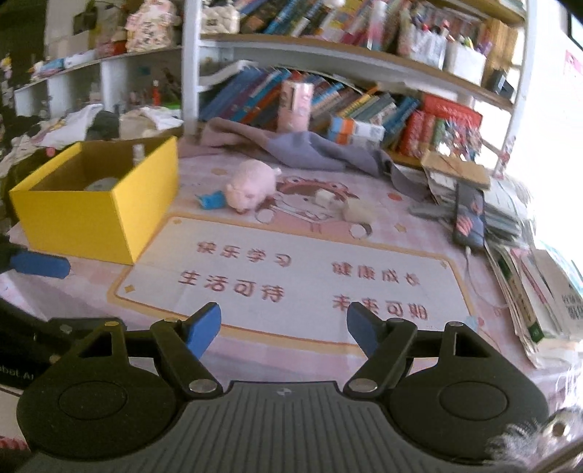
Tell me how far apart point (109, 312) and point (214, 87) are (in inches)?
28.89

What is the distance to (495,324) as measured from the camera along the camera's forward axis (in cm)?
30.7

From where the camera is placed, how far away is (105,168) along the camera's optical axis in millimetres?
454

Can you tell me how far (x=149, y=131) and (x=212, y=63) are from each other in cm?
39.0

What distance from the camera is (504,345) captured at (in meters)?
0.275

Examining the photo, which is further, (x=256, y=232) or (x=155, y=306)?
(x=256, y=232)

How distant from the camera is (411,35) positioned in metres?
0.470

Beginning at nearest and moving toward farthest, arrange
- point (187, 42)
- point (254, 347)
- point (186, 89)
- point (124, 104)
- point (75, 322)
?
point (75, 322) < point (254, 347) < point (187, 42) < point (186, 89) < point (124, 104)

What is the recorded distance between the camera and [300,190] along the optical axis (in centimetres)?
55.3

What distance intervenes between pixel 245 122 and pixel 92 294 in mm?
662

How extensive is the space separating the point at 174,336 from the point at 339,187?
555mm

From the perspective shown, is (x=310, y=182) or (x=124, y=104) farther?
(x=124, y=104)

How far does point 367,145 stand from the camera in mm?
697

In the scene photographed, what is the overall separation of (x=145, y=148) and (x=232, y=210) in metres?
0.204

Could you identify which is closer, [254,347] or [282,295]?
[254,347]

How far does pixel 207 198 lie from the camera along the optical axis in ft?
1.485

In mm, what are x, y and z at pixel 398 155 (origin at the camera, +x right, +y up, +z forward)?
(343, 261, 729)

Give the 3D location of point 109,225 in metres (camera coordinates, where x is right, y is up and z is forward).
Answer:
(-0.219, 0.021, 0.293)

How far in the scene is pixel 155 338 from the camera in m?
0.077

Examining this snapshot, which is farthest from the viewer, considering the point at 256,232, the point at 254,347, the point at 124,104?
the point at 124,104

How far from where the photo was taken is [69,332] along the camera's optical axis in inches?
3.82

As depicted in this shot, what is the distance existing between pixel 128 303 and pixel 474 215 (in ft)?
2.049

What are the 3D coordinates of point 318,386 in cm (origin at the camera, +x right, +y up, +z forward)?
(0.8, -3.4, 5.7)
